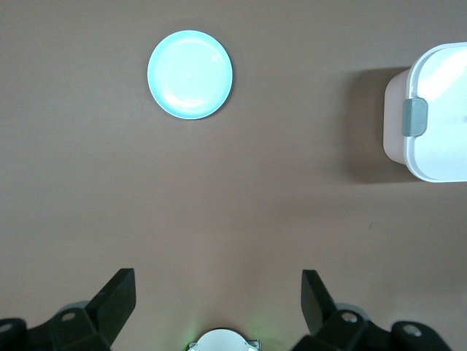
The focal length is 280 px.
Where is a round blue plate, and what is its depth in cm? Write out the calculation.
Position in the image: (190, 65)
Edges: (190, 30), (190, 119)
Span in the image = 119 − 30 = 89 px
Physical span ≈ 18.6 cm
Depth = focal length × physical span / span in the image = 280 × 18.6 / 89 = 58.5 cm
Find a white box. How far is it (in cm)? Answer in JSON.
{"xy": [438, 110], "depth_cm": 48.9}
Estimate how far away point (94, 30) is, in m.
0.614
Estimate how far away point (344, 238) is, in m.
0.692
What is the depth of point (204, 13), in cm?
60.7
